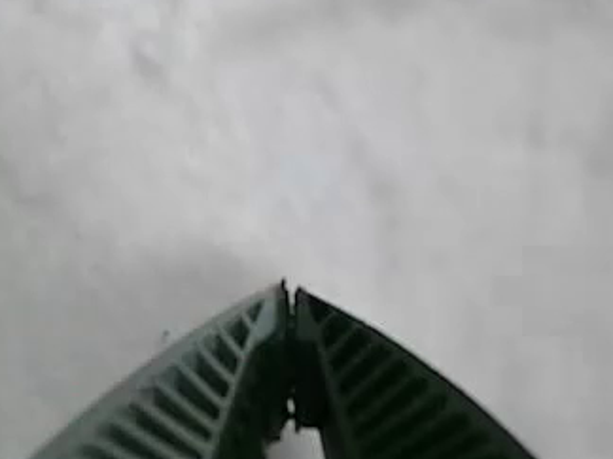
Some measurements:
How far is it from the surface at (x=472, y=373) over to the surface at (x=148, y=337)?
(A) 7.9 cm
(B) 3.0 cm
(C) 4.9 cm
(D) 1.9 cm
(C)
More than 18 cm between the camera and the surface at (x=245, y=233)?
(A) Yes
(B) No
(B)
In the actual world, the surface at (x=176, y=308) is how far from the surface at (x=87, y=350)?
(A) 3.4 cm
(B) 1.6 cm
(B)
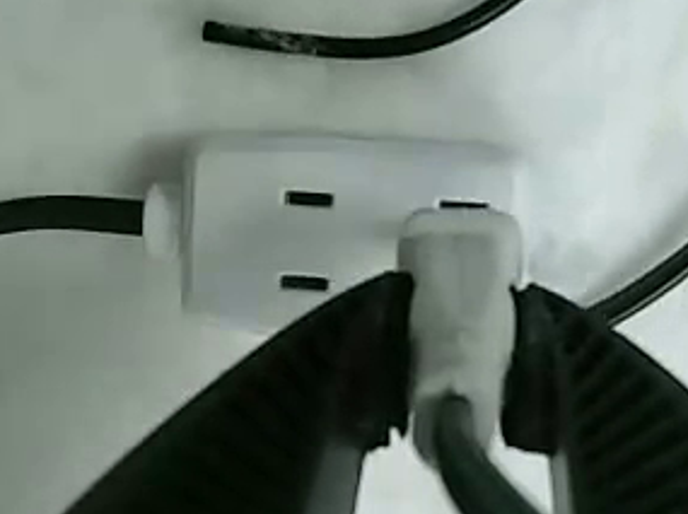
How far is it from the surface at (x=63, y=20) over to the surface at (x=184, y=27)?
1.8 cm.
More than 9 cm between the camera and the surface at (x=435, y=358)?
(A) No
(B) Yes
(B)
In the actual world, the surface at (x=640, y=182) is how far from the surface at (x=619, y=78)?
1.7 cm.
